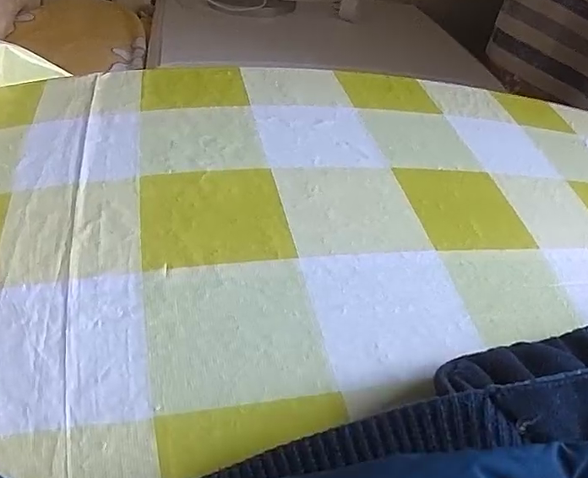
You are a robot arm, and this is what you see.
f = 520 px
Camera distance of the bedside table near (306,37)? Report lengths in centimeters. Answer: Estimated at 75.8 cm.
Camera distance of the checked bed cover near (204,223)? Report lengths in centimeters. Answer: Estimated at 19.5 cm.
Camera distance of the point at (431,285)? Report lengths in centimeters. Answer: Estimated at 18.9 cm.
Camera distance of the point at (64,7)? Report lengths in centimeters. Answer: Estimated at 75.6 cm.
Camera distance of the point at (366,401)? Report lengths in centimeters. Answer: Estimated at 14.9 cm.
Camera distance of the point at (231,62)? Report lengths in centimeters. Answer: Estimated at 66.1 cm.
